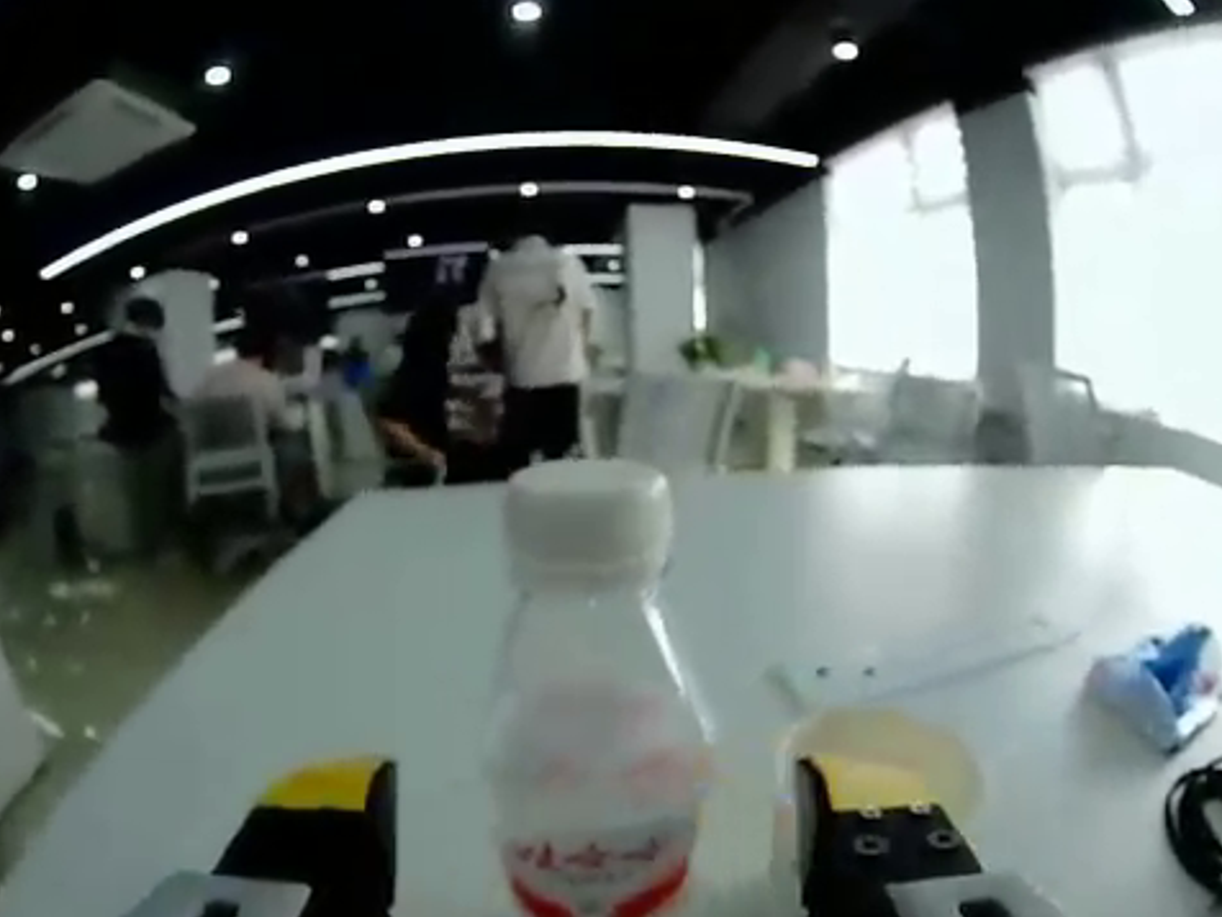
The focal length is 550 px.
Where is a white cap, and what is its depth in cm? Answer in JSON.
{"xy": [589, 522], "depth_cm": 8.8}
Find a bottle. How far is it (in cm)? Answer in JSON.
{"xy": [602, 720], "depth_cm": 9.1}
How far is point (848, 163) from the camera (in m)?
3.132
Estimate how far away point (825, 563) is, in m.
0.489
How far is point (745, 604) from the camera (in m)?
0.422
